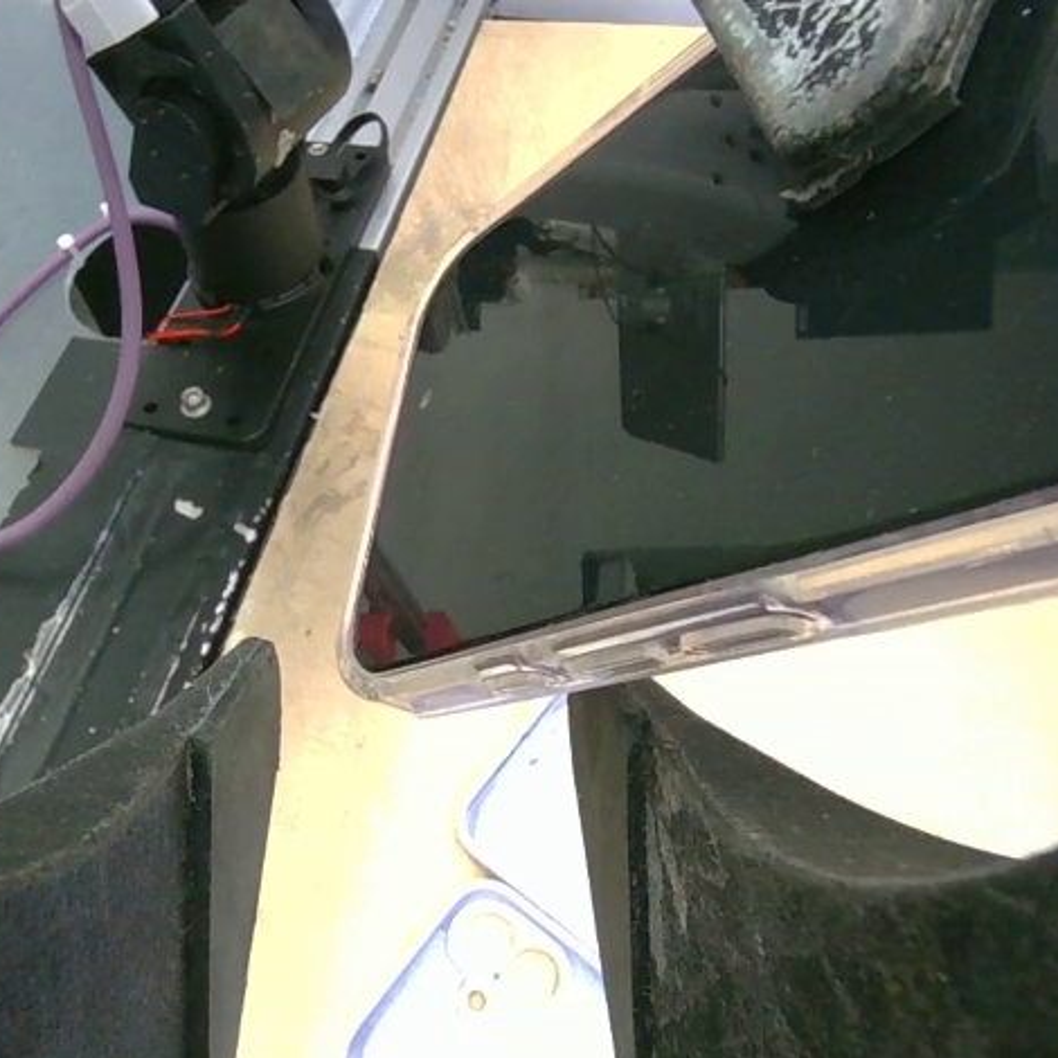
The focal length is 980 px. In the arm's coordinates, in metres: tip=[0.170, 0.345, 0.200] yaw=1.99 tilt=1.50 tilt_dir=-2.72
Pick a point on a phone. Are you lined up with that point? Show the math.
Phone: at (491, 1011)
Going straight down, the gripper lands at: (424, 656)
Offset right in the image ~ -0.003 m
Offset up in the image ~ -0.018 m
Image right, in the arm's axes = (cos(yaw), sin(yaw)) = (cos(1.99), sin(1.99)) = (-0.407, 0.913)
Image up, in the arm's axes = (-sin(yaw), cos(yaw)) = (-0.913, -0.407)
Move = offset right * image right + offset up * image up = -0.003 * (-0.407, 0.913) + (-0.018) * (-0.913, -0.407) = (0.018, 0.005) m
New position = tip + move = (0.170, 0.345) + (0.018, 0.005) = (0.188, 0.350) m
Length of the move = sqrt(0.018**2 + 0.005**2) = 0.019 m
Lined up (within 0.02 m)? 0.019 < 0.02, so yes
